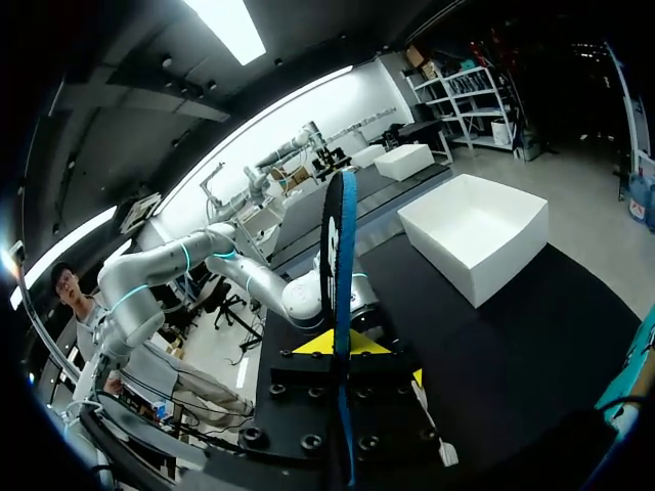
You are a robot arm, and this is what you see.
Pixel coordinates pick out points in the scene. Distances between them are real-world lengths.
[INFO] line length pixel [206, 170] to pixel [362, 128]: 3.58 m
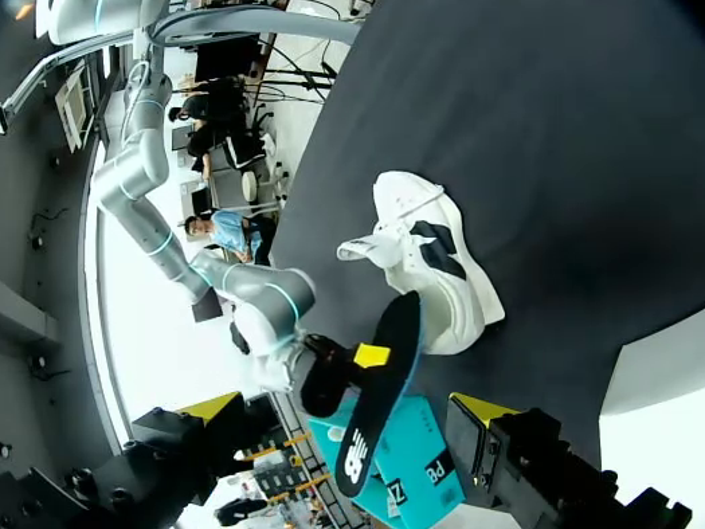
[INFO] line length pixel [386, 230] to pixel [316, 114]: 2.13 m
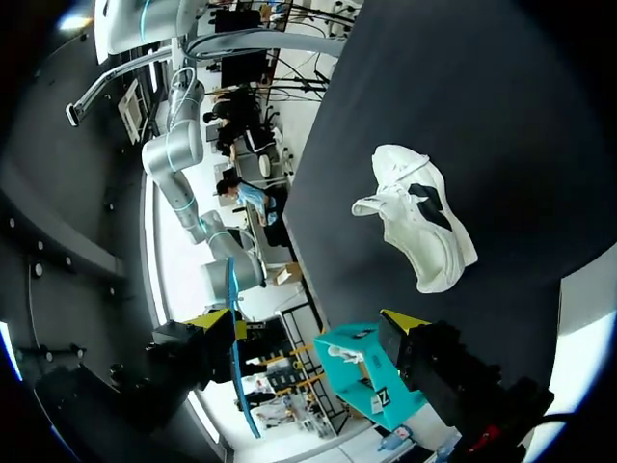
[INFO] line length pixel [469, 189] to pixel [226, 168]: 4.15 m
